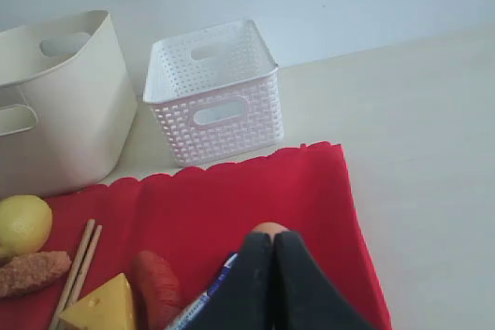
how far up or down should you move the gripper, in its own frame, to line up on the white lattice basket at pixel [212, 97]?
5.2cm down.

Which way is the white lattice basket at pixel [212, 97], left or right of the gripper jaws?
Left.

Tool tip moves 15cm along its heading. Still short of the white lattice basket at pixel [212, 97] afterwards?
Yes.

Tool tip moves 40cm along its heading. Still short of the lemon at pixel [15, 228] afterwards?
No.

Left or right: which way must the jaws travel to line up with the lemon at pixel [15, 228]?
Left.

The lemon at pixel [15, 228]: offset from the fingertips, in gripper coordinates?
21.9cm left; 14.4cm down; 25.7cm forward.

